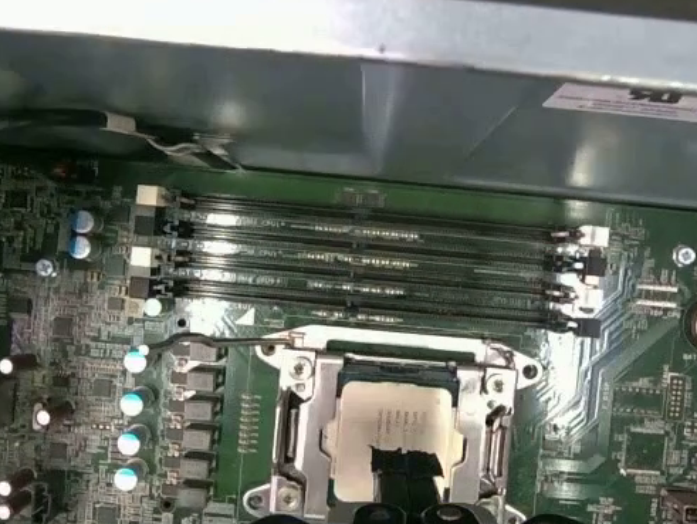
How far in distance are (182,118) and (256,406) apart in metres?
0.105

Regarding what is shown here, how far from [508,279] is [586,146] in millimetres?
79

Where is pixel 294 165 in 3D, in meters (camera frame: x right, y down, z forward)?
(-0.019, -0.034, 0.198)

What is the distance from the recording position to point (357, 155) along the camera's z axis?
0.170 metres

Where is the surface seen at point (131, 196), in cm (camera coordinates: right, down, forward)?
(-7.9, -2.4, 20.6)

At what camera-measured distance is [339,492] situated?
0.196 metres

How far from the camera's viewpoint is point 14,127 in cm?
14.6

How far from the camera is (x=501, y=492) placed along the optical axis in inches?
7.78

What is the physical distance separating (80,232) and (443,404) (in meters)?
0.140

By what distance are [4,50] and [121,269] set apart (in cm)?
10.6

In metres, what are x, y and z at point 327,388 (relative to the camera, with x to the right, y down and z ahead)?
(-0.007, 0.044, 0.196)

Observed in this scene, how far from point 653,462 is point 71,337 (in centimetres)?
21.8

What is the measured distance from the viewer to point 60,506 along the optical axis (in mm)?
206

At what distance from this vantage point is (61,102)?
0.146 meters

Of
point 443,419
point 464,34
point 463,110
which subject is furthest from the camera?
point 443,419

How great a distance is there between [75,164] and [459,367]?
155 mm

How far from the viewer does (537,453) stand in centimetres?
20.2

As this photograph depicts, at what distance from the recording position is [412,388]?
195mm

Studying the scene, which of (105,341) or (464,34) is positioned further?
(105,341)

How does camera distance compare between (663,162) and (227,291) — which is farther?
(227,291)

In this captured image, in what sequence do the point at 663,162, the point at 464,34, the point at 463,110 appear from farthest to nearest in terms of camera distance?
the point at 663,162, the point at 463,110, the point at 464,34

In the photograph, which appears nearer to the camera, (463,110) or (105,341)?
(463,110)

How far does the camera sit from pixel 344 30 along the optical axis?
7.9 cm
